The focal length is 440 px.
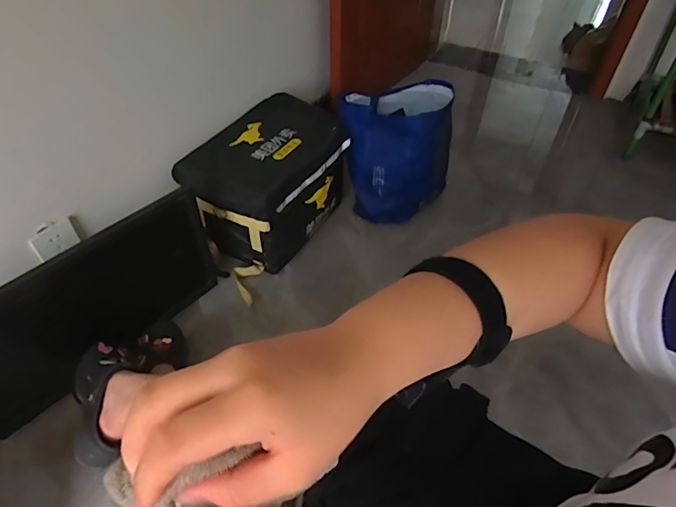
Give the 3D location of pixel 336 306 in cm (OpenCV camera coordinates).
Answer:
(-0.6, 15.1, 126.0)

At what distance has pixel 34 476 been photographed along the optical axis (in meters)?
0.830

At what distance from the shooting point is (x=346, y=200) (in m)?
1.347

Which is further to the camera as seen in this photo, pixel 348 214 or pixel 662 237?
pixel 348 214

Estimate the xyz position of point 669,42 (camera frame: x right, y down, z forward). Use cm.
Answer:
(113.6, -72.3, 150.8)

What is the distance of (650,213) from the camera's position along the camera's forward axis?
1.592 m

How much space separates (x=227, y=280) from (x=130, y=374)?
0.444 metres

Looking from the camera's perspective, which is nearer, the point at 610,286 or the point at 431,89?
the point at 610,286

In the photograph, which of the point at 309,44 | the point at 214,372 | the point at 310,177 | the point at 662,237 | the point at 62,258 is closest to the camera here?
the point at 214,372

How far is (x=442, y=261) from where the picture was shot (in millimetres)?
293

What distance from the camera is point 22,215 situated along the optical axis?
2.863ft

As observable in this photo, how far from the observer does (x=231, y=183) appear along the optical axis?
3.442ft

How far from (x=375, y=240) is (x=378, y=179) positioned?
0.642 feet

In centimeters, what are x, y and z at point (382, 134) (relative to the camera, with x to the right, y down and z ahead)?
(11.7, -31.3, 115.7)

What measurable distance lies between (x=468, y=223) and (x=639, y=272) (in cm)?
119.6

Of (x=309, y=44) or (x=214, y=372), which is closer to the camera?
(x=214, y=372)

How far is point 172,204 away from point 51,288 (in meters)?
0.281

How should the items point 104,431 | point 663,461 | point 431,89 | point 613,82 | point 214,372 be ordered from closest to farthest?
point 214,372 → point 663,461 → point 104,431 → point 431,89 → point 613,82

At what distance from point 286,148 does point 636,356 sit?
3.170 ft

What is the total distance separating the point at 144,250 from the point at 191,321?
280 millimetres

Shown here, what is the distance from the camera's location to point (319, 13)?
1433mm

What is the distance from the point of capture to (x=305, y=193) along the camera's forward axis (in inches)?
45.10

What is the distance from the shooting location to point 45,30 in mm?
883
